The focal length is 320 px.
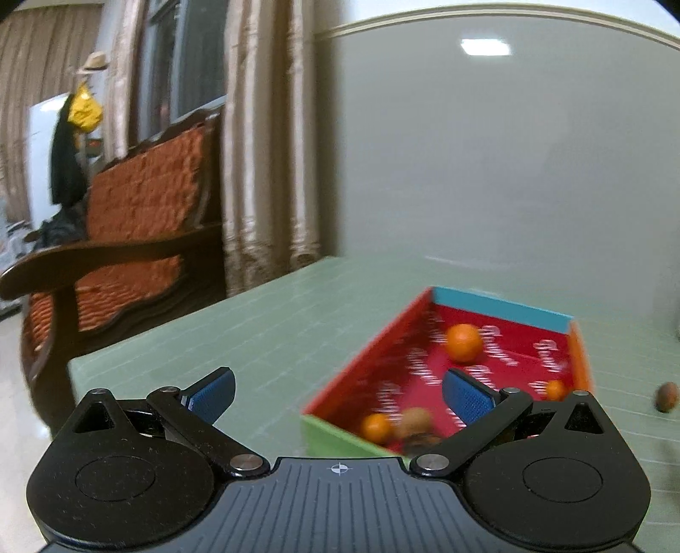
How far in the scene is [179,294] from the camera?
0.729 metres

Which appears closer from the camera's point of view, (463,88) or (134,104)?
(463,88)

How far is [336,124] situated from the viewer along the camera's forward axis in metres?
0.638

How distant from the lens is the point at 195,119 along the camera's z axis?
77.5 centimetres

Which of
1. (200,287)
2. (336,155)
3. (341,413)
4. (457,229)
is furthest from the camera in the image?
(200,287)

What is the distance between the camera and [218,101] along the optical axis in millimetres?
947

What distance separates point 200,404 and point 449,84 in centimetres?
62.2

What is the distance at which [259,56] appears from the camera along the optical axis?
1.698ft

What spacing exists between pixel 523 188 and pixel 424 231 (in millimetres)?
213

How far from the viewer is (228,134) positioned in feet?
1.951

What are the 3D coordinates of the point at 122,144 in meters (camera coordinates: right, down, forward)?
(-1.208, -0.829, 1.332)

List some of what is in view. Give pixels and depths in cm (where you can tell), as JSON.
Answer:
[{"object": "brown fruit", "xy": [417, 421], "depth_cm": 19.7}, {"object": "wooden chair", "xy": [127, 238]}, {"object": "curtains", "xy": [267, 170], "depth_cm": 62.0}, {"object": "red box", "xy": [382, 349], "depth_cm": 25.0}, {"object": "green table", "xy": [255, 331], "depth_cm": 36.5}]

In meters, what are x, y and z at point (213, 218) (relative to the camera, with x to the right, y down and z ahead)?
(-0.313, -0.188, 0.739)

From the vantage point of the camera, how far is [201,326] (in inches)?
14.62

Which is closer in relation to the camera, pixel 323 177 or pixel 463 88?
pixel 463 88

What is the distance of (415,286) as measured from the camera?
1.649 feet

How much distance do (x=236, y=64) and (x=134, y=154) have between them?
0.858m

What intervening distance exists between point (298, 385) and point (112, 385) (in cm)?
19.1
